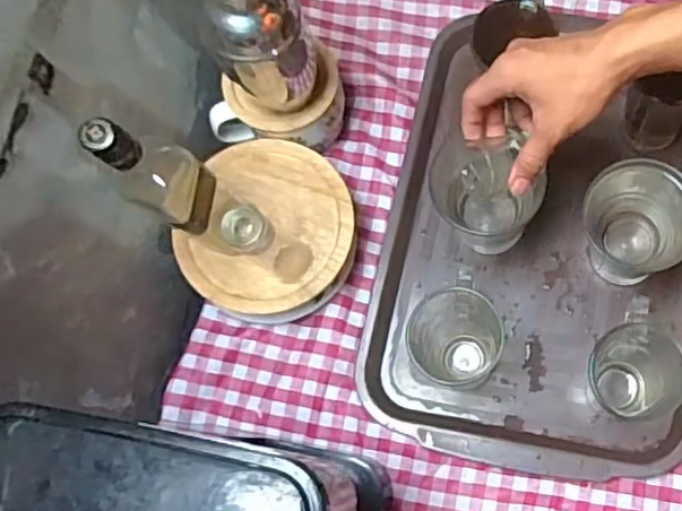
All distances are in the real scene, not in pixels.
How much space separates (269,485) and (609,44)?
13.37 inches

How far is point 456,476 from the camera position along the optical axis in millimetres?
564

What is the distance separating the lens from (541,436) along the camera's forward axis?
560 millimetres

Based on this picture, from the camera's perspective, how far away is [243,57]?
1.761 feet

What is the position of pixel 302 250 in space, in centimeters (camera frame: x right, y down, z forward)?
(-2.7, -0.2, 61.2)

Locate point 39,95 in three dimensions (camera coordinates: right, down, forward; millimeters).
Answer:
(-182, -98, 505)

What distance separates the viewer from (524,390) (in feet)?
1.90

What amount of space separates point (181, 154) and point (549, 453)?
36.4 centimetres

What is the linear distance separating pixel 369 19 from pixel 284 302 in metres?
0.30

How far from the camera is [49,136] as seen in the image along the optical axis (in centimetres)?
51.6

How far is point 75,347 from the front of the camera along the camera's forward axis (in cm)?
57.2

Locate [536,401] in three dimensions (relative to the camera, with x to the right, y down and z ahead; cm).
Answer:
(17.3, 13.0, 57.3)

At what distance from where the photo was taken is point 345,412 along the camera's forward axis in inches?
23.83

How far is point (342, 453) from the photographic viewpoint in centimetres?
59.8

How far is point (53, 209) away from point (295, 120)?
200 millimetres

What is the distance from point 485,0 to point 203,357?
0.44m

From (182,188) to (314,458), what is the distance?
0.821 feet

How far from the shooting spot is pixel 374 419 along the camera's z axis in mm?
593
